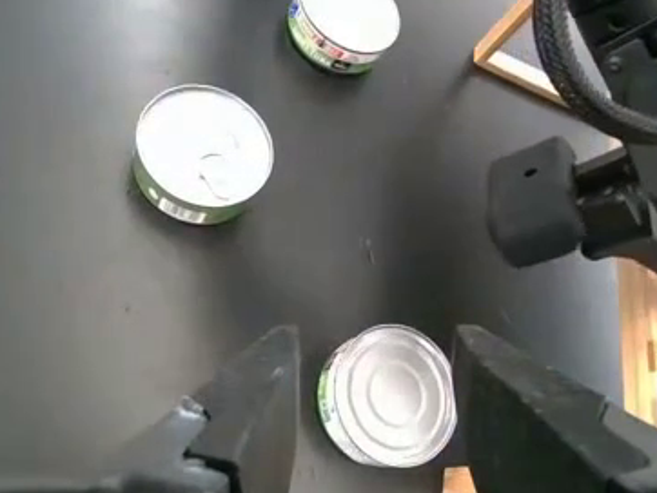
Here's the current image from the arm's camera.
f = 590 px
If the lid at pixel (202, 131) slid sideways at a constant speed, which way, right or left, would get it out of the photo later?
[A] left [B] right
B

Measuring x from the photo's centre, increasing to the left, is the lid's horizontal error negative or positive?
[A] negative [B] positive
B

